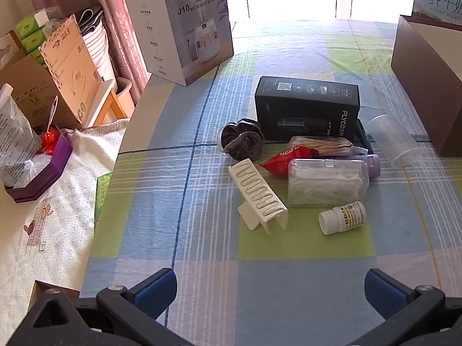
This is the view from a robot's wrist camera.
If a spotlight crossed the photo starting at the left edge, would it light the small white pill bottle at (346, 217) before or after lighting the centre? after
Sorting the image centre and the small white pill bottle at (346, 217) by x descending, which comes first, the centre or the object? the object
